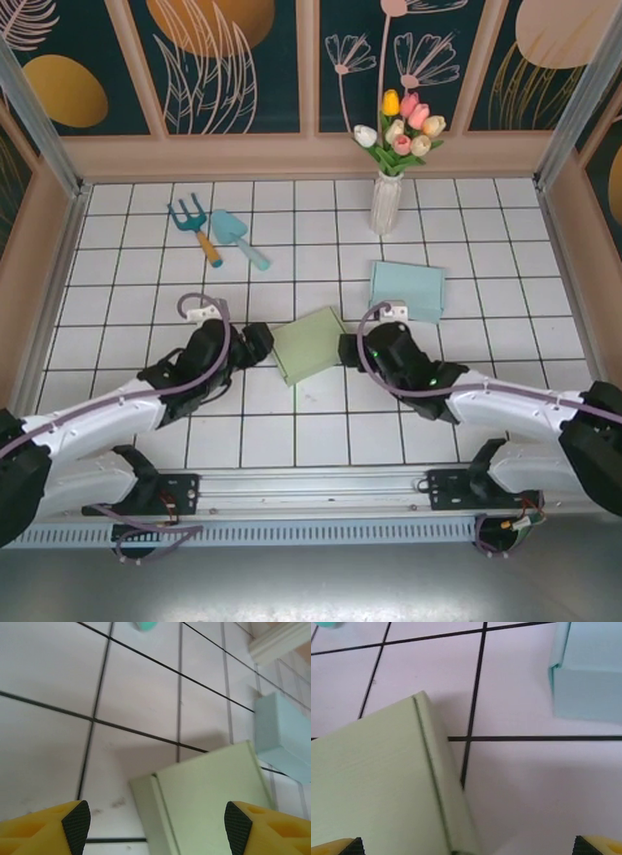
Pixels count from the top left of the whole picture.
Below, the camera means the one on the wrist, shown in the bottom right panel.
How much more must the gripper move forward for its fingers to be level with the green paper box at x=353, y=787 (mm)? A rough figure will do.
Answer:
About 70 mm
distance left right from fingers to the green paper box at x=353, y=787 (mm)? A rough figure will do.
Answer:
Left: 65 mm
